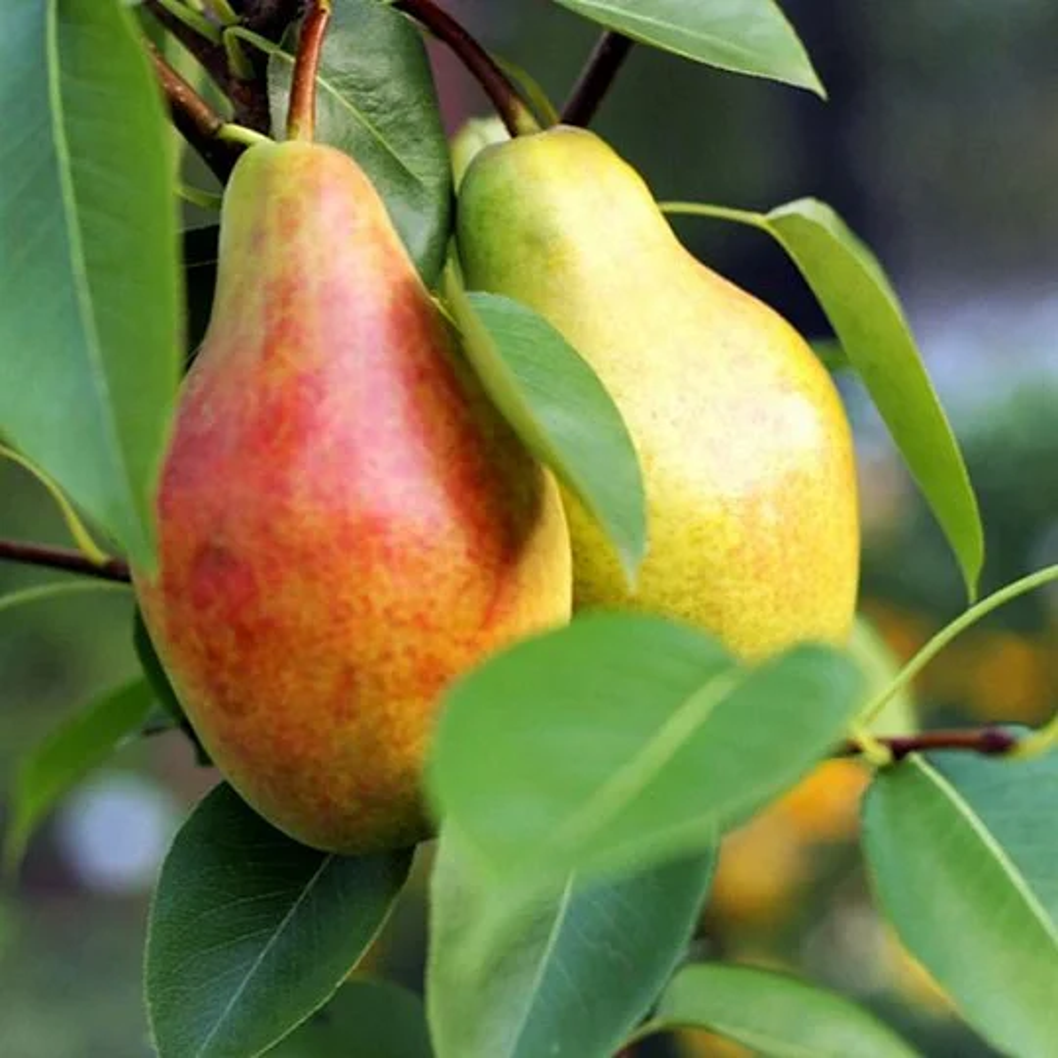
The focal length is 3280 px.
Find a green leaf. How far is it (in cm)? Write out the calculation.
Pixel: (624, 743)
Opposite edges: (428, 786), (859, 692)
Apparent size = sqrt((859 - 428)**2 + (786 - 692)**2) = 441 px
True size ~ 5.6 cm
Depth = focal length * true size / apparent size = 3280 * 5.6 / 441 = 41.7 cm
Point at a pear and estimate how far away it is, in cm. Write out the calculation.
Pixel: (336, 512)
Opposite edges: (324, 147), (353, 853)
Apparent size = sqrt((353 - 324)**2 + (853 - 147)**2) = 707 px
True size ~ 11.0 cm
Depth = focal length * true size / apparent size = 3280 * 11.0 / 707 = 51.0 cm
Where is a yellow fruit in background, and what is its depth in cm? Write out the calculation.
Pixel: (678, 396)
Opposite edges: (522, 138), (823, 639)
Apparent size = sqrt((823 - 522)**2 + (639 - 138)**2) = 584 px
True size ~ 10.1 cm
Depth = focal length * true size / apparent size = 3280 * 10.1 / 584 = 56.7 cm
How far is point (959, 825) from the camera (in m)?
0.567
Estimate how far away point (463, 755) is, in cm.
41.0
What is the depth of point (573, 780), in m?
0.411
